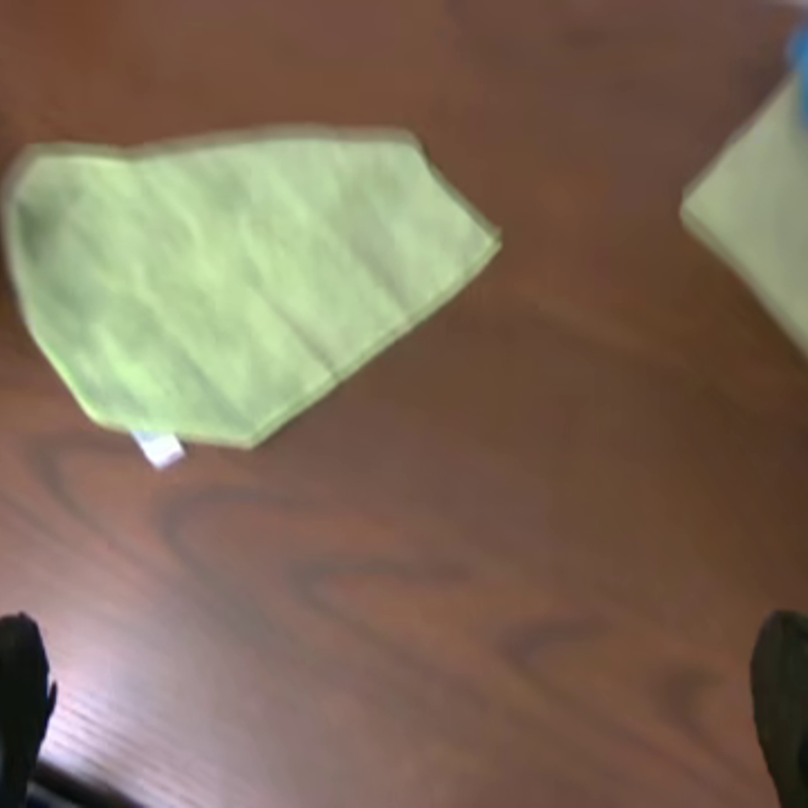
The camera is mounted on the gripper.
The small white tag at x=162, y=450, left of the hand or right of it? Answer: Left.
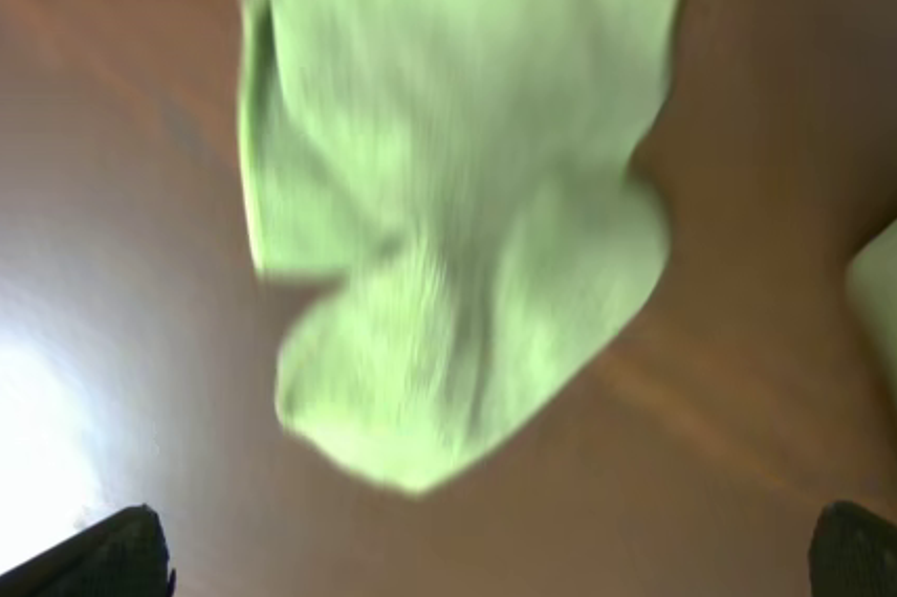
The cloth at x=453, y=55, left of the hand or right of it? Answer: Left.
